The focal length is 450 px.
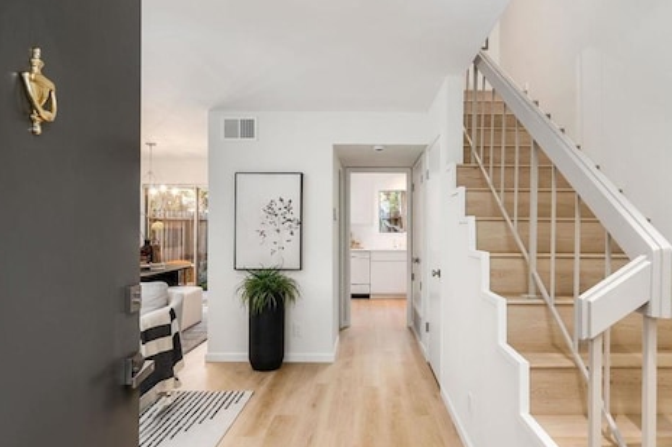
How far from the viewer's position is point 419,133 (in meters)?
4.23

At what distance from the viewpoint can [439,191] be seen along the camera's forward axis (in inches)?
134

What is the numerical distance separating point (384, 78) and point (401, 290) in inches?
232

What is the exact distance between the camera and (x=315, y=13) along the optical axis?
244cm

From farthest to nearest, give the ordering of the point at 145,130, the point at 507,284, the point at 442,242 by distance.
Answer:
the point at 145,130 → the point at 442,242 → the point at 507,284

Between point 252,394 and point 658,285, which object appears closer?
point 658,285

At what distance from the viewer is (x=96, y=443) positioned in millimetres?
997

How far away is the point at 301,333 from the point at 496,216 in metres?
2.32

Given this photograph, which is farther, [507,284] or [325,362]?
[325,362]

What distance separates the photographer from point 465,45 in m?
2.69

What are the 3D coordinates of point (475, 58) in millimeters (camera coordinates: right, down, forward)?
(898, -1044, 2892)

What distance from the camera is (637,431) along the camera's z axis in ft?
4.61

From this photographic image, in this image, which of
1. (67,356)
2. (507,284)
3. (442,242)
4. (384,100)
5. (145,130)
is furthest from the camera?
(145,130)

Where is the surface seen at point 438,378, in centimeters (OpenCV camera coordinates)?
(84, 127, 355)

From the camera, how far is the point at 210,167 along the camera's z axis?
4371 millimetres

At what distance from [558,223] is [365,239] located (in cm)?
658

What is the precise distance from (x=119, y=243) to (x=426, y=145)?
11.3ft

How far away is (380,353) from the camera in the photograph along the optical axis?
178 inches

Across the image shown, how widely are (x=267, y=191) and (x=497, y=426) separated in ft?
9.97

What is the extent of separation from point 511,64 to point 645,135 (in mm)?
2572

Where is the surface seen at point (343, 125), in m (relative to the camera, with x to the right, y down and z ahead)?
(0.09, -0.91, 4.29)

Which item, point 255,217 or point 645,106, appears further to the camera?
point 255,217

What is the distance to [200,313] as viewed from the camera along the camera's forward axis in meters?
6.37
